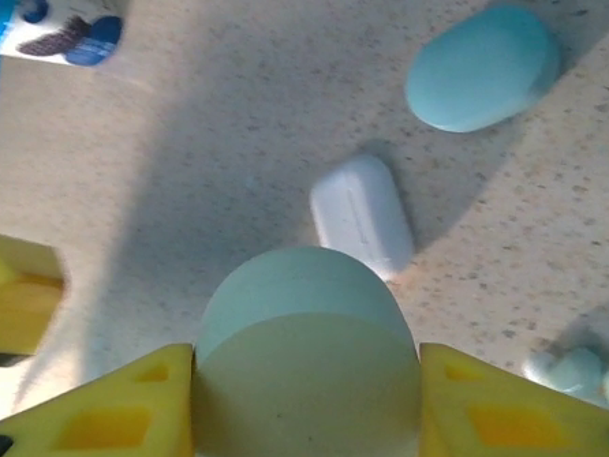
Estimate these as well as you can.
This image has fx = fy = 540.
Prompt: Sliding the light blue pebble toward the earbuds at (593, 377)? Push it left or right, as the camera sees it?
Response: right

Prompt: When shrinking the frame from the right edge only, which survives the crop longest, the earbuds at (593, 377) or the light blue pebble?
Response: the light blue pebble

